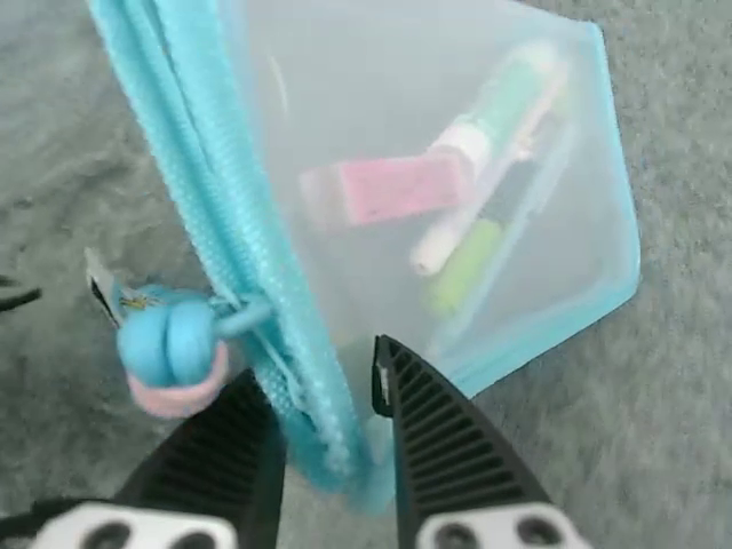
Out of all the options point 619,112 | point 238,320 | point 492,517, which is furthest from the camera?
point 619,112

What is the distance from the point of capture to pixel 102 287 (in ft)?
0.632

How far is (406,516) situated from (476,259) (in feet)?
0.508

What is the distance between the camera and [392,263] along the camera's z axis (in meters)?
0.205

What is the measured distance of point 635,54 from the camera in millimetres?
299

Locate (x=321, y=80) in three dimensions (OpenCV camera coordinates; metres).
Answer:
(-0.022, -0.079, 0.211)

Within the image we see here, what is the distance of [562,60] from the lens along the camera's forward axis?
0.938 feet

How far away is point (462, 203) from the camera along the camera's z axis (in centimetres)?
22.8

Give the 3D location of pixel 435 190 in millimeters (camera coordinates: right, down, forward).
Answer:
(25, -37, 222)

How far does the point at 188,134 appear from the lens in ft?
0.341

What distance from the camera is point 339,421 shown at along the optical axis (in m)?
0.113

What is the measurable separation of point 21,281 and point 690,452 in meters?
0.287

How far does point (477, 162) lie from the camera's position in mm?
237

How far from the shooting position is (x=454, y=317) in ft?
0.706

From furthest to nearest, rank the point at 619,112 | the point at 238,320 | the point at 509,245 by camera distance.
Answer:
the point at 619,112
the point at 509,245
the point at 238,320

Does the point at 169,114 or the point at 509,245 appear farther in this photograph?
the point at 509,245

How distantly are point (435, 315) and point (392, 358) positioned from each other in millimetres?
88

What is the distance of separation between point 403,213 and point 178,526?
15.7 cm

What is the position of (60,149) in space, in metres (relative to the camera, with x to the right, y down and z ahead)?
(-0.122, -0.049, 0.200)

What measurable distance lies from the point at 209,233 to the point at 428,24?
0.605 feet

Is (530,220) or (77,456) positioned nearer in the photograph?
(77,456)

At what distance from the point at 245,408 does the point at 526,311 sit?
0.160 meters

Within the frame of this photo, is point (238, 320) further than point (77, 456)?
No
